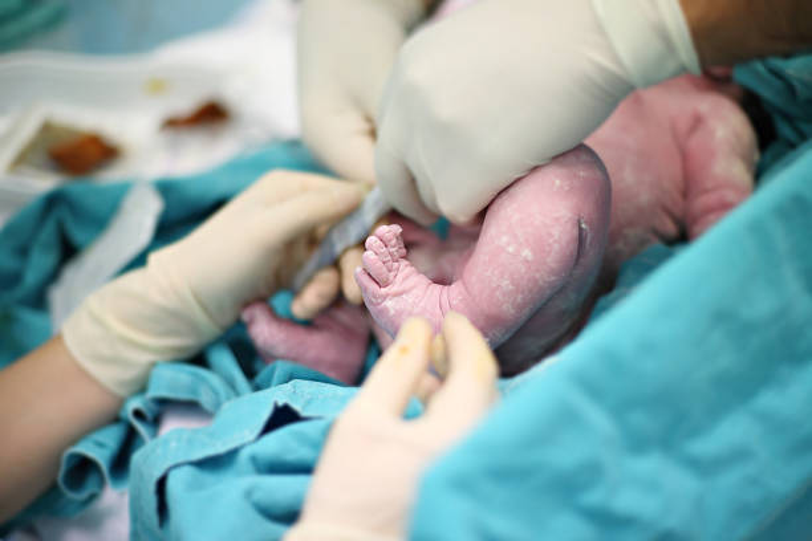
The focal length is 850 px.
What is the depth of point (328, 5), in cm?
58.7
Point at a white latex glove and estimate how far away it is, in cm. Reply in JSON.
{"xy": [203, 277], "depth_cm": 49.6}
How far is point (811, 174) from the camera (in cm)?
36.0
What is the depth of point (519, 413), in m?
0.318
